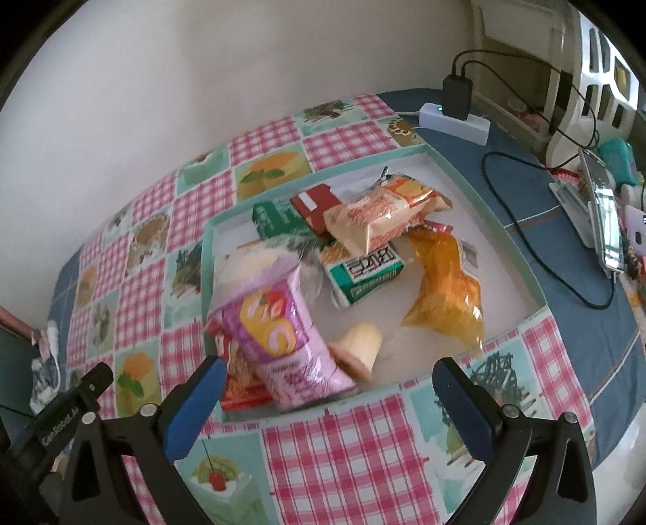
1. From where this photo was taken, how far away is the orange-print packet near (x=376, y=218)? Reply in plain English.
Seen from the camera, the orange-print packet near (x=376, y=218) lies at a depth of 16.7 cm.
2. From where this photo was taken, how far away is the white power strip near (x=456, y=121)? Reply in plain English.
Seen from the camera, the white power strip near (x=456, y=121) lies at a depth of 27.1 cm.
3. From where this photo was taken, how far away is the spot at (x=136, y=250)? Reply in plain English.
Seen from the camera, the spot at (x=136, y=250) lies at a depth of 33.6 cm.
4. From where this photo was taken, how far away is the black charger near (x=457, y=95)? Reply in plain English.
Seen from the camera, the black charger near (x=457, y=95) lies at a depth of 23.4 cm.
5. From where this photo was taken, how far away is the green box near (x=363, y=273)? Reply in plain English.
Seen from the camera, the green box near (x=363, y=273) lies at a depth of 19.0 cm.
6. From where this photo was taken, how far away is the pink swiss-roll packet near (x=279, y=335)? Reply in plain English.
Seen from the camera, the pink swiss-roll packet near (x=279, y=335) lies at a depth of 13.3 cm.
